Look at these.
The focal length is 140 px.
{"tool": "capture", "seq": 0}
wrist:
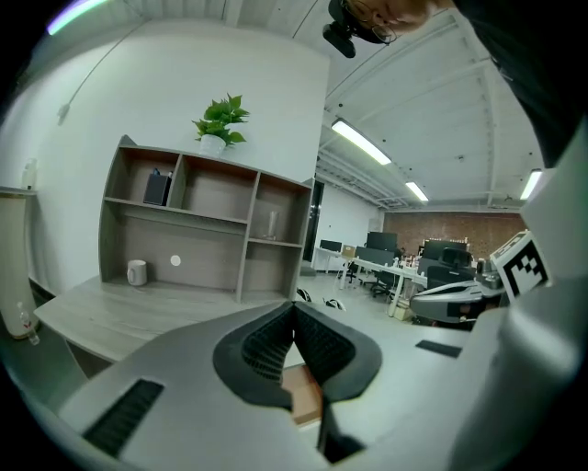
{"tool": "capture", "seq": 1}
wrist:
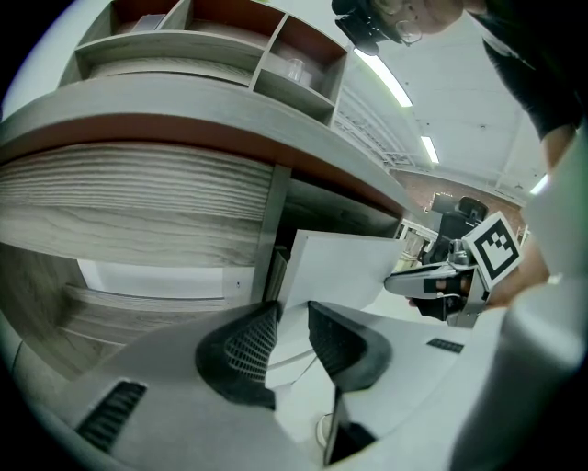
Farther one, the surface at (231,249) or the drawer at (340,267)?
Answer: the drawer at (340,267)
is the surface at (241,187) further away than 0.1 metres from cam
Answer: no
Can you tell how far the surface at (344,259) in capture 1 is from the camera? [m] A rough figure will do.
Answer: 0.1 metres
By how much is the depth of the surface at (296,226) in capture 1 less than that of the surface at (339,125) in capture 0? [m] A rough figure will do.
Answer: 1.3 metres
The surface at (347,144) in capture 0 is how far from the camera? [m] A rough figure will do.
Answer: 2.3 metres
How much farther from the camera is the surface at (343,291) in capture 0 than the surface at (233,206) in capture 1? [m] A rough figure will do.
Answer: 2.8 metres
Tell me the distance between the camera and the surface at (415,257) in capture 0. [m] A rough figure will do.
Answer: 1.8 metres
